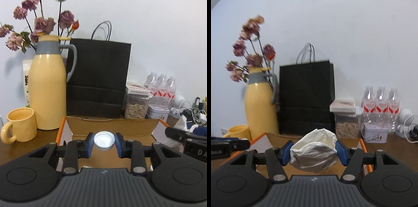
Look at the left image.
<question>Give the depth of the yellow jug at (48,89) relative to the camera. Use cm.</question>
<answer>Looks like 33.2 cm.</answer>
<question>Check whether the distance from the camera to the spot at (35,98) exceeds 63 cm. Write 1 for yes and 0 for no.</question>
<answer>0</answer>
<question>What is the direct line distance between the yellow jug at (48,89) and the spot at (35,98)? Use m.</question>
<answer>Approximately 0.056 m.</answer>
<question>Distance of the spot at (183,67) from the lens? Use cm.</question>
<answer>Estimated at 56.7 cm.</answer>
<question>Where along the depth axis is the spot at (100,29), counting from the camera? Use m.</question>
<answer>The camera is 0.495 m from the spot at (100,29).</answer>
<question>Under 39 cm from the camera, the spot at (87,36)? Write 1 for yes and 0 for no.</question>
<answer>0</answer>
